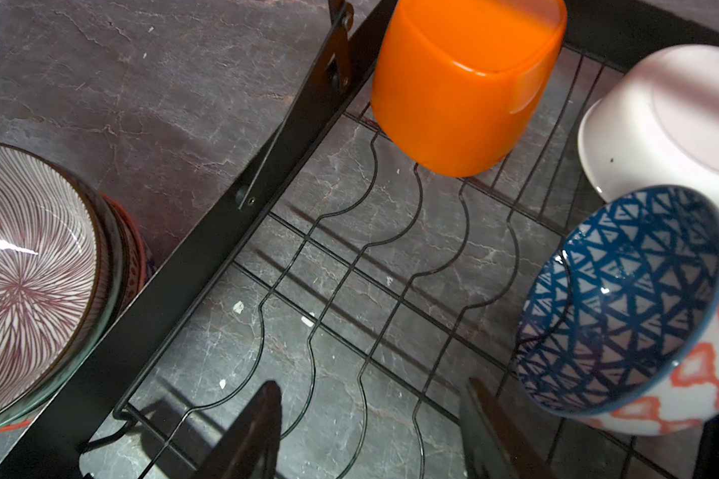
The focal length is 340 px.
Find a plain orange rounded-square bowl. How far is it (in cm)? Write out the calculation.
Pixel: (478, 24)
Opposite edges: (388, 26), (540, 96)
Size in pixels = sqrt((540 - 388)**2 + (96 - 26)**2) = 167 px
Real size ~ 9.3 cm
Depth = focal length * real size / size in pixels = 340 * 9.3 / 167 = 18.9 cm
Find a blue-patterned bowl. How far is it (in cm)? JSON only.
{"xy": [612, 332], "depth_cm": 19.8}
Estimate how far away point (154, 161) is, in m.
0.266
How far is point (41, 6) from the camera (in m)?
0.323
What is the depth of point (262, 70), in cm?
29.8
